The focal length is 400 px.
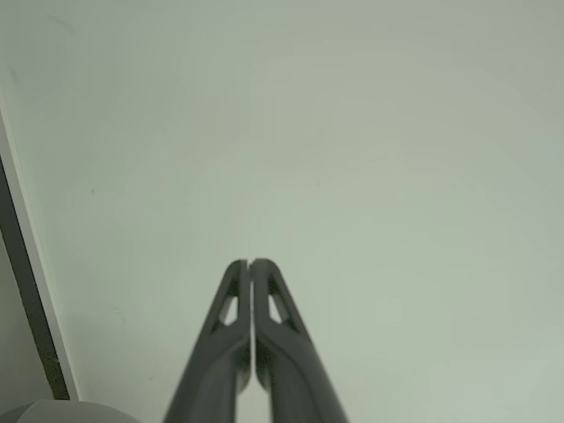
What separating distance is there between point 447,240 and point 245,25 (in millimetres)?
526

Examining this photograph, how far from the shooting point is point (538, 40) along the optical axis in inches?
25.51

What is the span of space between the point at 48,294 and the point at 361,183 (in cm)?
66.9

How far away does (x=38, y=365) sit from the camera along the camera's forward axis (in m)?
0.843

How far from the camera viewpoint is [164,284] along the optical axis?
80.1cm

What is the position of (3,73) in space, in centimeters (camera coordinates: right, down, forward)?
(-45.7, -23.0, 62.2)

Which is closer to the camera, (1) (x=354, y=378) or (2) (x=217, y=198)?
(2) (x=217, y=198)

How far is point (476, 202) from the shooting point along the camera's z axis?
29.82 inches

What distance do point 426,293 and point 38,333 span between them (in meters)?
0.845

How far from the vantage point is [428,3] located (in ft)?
2.046

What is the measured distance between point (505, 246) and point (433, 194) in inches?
7.39

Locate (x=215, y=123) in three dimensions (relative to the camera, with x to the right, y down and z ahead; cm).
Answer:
(-11.3, -14.8, 67.6)

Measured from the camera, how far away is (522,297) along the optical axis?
84.5 centimetres

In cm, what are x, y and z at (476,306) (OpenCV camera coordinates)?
(40.2, 19.7, 85.2)

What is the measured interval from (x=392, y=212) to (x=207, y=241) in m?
0.349

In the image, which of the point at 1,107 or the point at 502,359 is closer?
the point at 1,107

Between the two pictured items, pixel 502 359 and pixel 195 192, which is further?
pixel 502 359

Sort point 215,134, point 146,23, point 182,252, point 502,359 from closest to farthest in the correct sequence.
point 146,23 < point 215,134 < point 182,252 < point 502,359

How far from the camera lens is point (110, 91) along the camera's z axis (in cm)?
64.5

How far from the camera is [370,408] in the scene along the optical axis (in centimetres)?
96.9

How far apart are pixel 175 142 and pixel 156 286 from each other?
0.309 meters

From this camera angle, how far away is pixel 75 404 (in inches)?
26.25

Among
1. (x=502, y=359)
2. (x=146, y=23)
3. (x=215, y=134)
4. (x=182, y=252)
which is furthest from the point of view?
(x=502, y=359)
